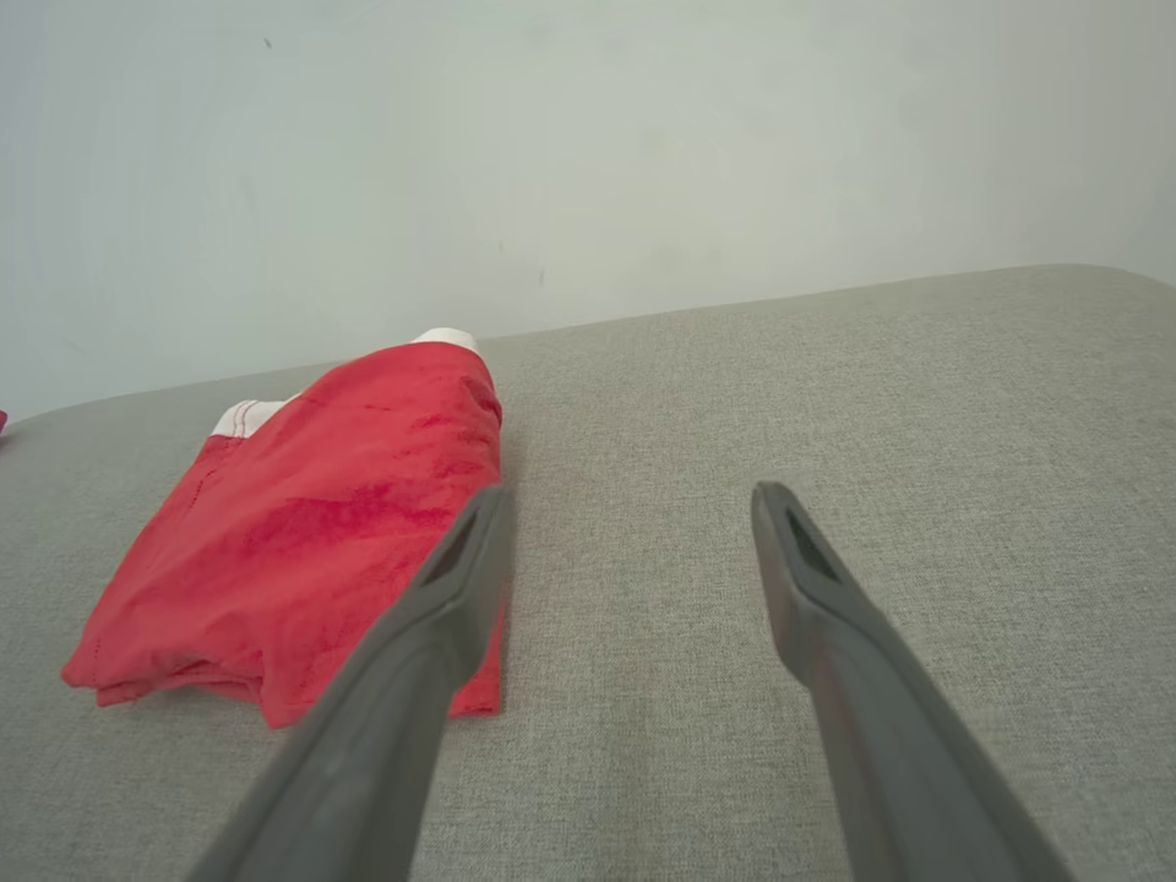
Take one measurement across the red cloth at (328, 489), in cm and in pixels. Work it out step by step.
Physical span: about 16.8 cm
Opposite edges: (163, 687), (450, 344)
Span in pixels = sqrt((450 - 163)^2 + (687 - 344)^2) = 447 px
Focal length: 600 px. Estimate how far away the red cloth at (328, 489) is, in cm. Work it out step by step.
Distance = focal length * physical span / span in pixels = 600 * 16.8 / 447 = 22.6 cm
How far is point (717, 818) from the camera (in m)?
0.170
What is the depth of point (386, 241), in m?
0.602
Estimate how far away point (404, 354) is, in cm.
26.2
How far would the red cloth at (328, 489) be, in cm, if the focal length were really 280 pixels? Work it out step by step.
Distance = focal length * physical span / span in pixels = 280 * 16.8 / 447 = 10.5 cm
